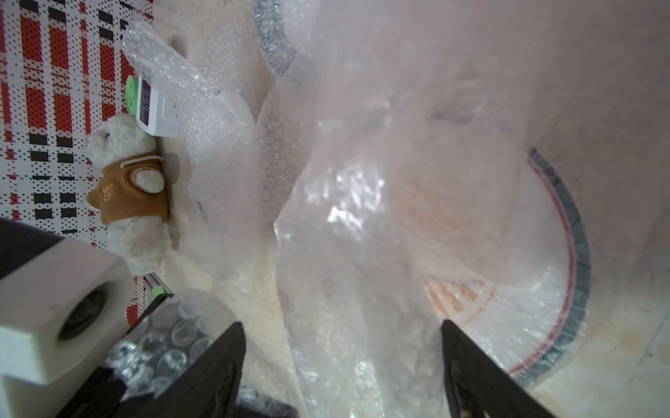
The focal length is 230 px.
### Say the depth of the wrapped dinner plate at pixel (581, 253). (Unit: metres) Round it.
0.12 m

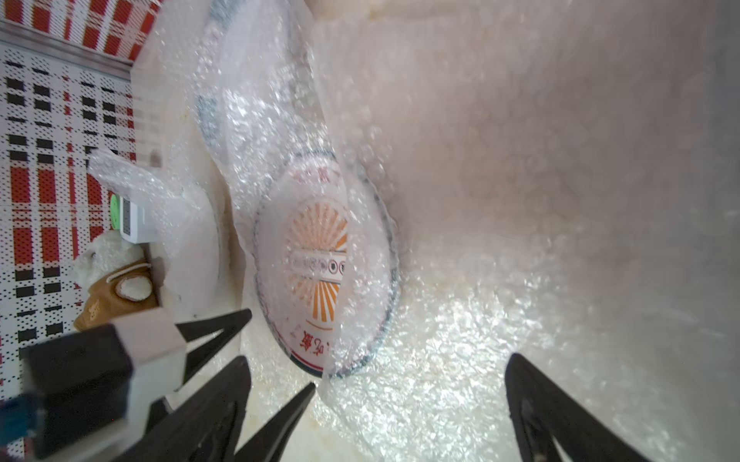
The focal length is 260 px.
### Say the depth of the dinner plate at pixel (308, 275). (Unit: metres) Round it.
0.25 m

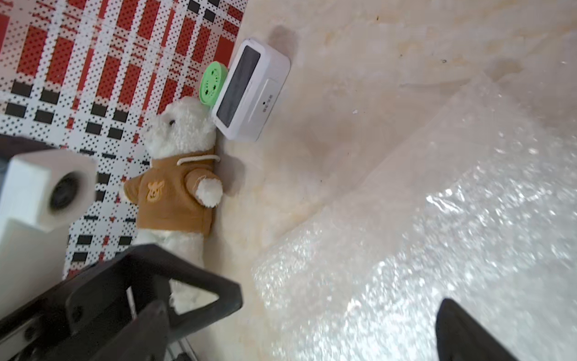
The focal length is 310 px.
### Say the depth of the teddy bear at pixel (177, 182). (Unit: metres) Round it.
0.47 m

